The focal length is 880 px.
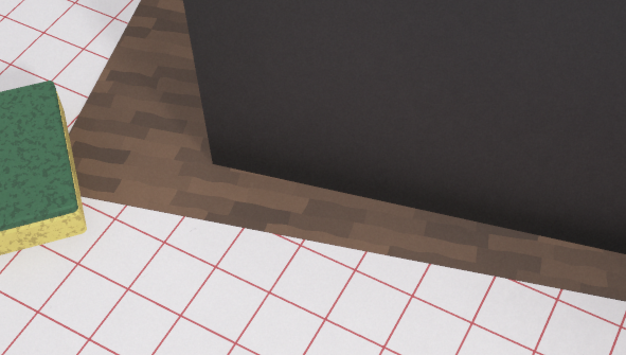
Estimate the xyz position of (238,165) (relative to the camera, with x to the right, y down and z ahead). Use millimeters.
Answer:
(-39, -6, 460)

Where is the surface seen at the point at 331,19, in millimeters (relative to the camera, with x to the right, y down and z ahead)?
(7, -65, 361)

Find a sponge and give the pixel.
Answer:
[12,172]

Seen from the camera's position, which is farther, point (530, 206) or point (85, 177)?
point (85, 177)

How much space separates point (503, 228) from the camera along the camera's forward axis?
0.44m

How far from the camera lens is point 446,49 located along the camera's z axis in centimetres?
35.6

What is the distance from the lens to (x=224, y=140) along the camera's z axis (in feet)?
1.47

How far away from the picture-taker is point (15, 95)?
466 millimetres

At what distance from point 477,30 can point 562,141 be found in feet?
0.23

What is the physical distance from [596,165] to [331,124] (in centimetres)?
12.1

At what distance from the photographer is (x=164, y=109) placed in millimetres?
490

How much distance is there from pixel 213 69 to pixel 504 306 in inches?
6.90

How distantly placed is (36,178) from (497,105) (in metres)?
0.22

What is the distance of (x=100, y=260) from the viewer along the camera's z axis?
1.415ft

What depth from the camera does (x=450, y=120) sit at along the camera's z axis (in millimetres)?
387

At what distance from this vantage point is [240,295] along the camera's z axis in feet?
1.37
